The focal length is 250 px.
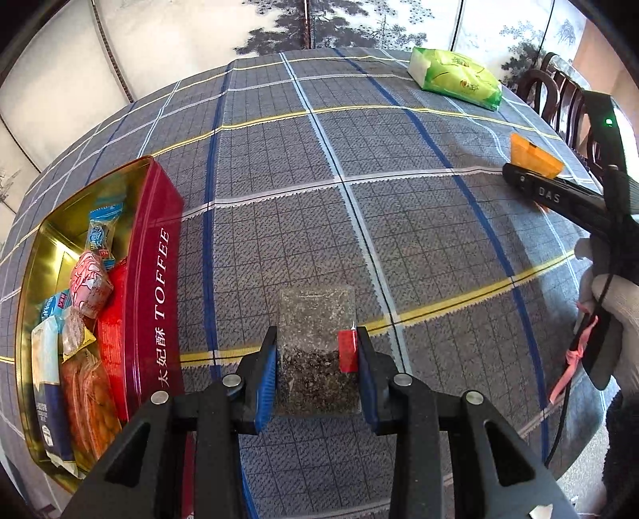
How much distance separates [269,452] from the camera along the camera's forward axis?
0.11 metres

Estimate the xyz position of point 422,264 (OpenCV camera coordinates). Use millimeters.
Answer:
(67, -5, 148)

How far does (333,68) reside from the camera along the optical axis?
0.928 ft

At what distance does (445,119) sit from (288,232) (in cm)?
23.5

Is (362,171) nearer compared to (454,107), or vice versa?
(362,171)

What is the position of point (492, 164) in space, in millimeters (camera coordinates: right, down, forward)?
(183, -113, 192)

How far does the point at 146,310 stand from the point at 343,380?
10.3 cm

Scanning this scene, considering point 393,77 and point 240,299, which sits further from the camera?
point 393,77

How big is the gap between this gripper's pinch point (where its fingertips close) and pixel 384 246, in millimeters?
71

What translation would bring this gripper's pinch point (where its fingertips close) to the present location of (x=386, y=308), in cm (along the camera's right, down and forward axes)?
(4.0, -1.4, 0.7)

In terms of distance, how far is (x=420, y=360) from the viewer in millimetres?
125

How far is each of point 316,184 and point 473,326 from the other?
0.15 m

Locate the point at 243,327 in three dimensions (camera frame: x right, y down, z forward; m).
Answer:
(-0.043, 0.032, 0.135)

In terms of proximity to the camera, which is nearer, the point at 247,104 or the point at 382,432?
the point at 382,432

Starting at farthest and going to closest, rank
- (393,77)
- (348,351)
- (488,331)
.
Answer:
1. (393,77)
2. (488,331)
3. (348,351)

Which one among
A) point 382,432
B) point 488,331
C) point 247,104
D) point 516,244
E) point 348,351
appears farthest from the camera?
point 247,104

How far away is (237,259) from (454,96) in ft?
1.18

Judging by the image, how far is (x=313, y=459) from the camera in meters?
0.10

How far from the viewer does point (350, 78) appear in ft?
0.86

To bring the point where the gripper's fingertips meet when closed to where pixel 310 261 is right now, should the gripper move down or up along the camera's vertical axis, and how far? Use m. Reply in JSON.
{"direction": "up", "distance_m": 0.041}

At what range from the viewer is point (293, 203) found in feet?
0.56

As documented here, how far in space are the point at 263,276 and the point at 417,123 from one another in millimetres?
220

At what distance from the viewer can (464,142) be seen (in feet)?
0.67

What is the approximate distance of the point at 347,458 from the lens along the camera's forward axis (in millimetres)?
104

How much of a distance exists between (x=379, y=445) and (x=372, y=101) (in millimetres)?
323

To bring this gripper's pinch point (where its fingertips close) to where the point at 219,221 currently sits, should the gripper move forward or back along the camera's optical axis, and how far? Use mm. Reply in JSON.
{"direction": "forward", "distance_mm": 32}

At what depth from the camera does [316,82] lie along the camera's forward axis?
0.26 m
